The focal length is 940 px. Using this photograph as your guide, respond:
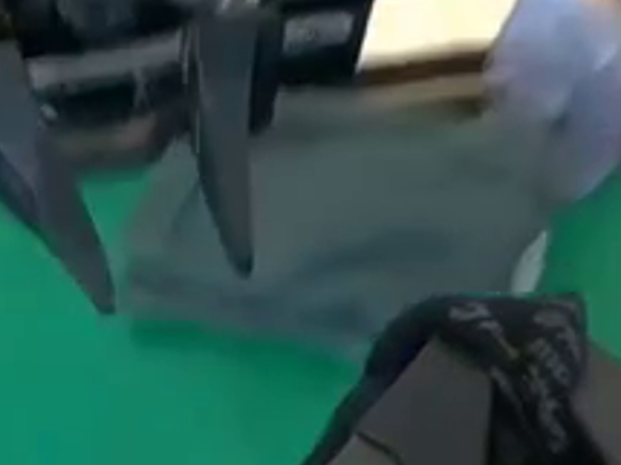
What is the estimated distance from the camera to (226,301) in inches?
26.00

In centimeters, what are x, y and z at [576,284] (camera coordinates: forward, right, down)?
(67.9, 19.7, 3.8)

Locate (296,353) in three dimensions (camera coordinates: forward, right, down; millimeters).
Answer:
(676, -9, 86)

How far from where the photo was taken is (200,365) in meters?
0.680

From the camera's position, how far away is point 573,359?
0.088m

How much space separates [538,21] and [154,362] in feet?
1.192

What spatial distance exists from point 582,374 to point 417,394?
0.016 m

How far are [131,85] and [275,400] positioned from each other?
0.391 m

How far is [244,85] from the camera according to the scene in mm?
289

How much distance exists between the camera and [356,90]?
0.843m

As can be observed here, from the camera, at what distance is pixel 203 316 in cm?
67.8

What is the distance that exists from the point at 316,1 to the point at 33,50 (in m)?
0.088

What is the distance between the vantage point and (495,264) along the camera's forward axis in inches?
22.32

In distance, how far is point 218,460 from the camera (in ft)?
2.062

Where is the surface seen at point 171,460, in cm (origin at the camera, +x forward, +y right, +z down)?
(63.3, -8.9, 15.0)

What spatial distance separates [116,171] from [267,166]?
0.182 metres

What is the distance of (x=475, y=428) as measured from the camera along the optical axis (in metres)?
0.074
